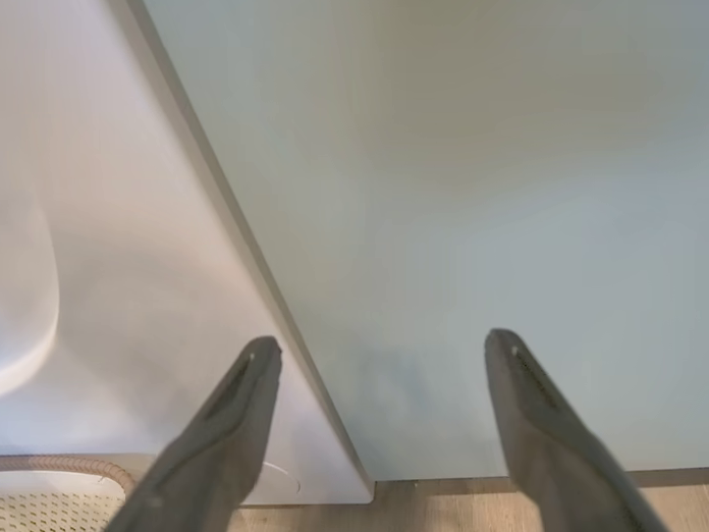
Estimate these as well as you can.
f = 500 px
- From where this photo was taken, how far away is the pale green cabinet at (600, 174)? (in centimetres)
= 20
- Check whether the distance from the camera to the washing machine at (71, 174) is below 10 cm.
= Nope.
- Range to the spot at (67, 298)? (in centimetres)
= 28
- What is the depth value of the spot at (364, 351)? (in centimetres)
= 29
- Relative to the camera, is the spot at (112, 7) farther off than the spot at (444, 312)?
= Nope.
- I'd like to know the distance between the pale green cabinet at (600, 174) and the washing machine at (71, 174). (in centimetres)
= 22
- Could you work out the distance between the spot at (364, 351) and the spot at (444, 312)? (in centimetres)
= 6
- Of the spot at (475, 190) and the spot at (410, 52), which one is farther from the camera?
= spot at (475, 190)
